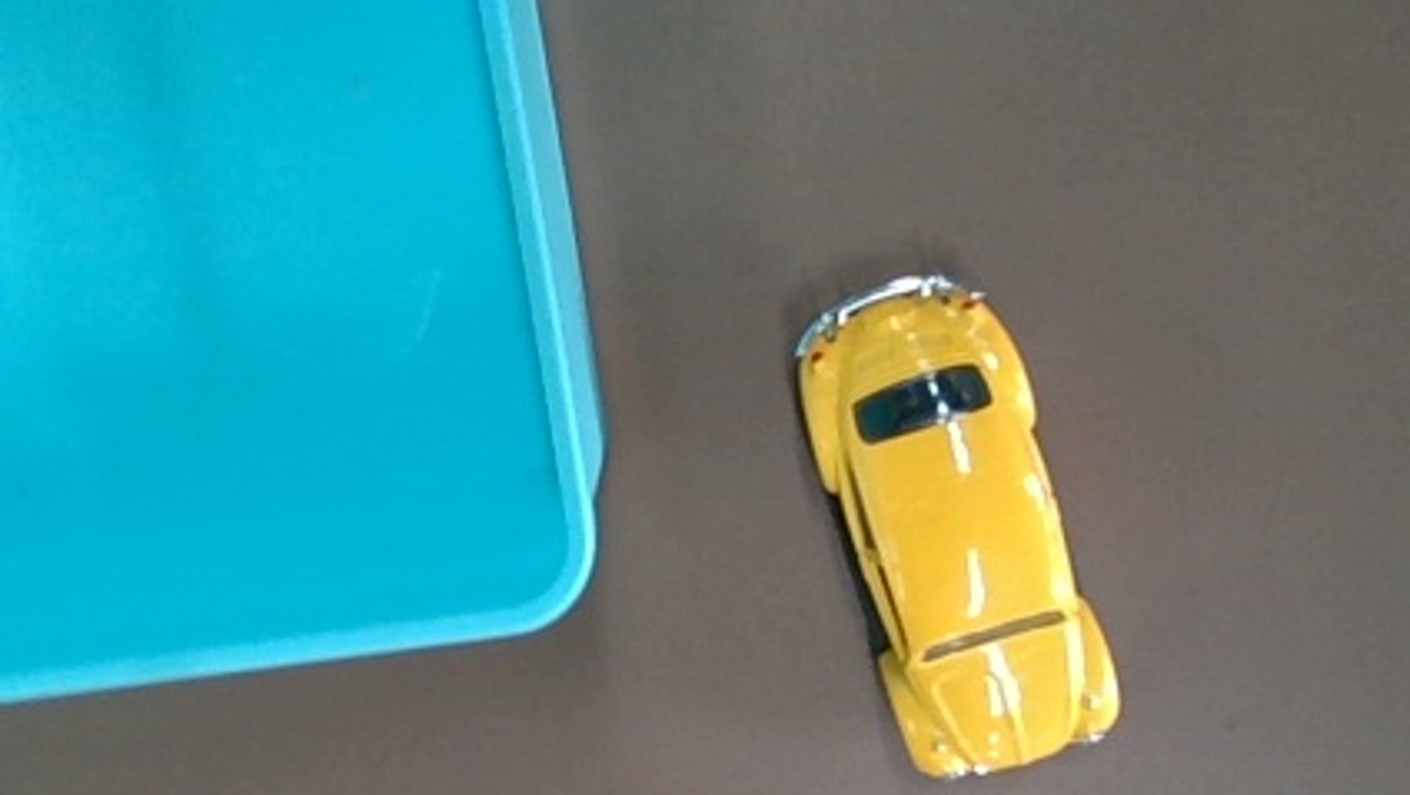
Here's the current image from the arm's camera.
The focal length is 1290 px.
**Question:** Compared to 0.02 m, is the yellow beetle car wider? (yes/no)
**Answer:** yes

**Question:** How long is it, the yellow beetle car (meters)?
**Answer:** 0.112

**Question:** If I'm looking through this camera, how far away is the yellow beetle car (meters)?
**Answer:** 0.272

